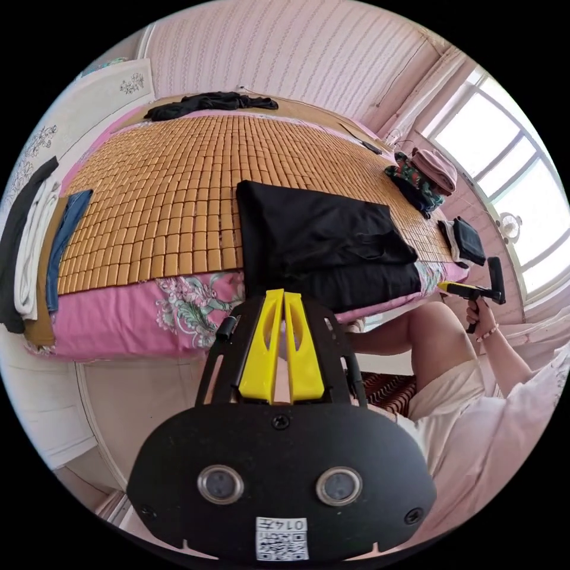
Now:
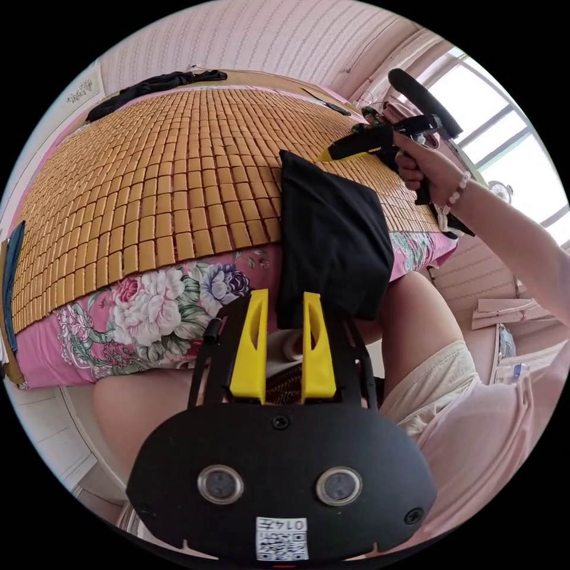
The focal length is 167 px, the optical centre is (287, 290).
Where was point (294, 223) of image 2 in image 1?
[359, 250]
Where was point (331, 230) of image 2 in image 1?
[379, 257]
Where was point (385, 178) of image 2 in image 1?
[410, 217]
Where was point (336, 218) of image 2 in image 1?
[381, 249]
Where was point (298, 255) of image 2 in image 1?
[361, 271]
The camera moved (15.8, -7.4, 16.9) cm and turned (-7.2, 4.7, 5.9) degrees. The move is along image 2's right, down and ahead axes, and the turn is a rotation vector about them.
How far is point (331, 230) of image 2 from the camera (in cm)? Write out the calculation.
Same point in image 1: (379, 257)
Lens distortion: too large to triangulate
Depth: about 35.8 cm
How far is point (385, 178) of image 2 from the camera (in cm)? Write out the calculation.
Same point in image 1: (410, 217)
Lens distortion: too large to triangulate
Depth: about 61.5 cm
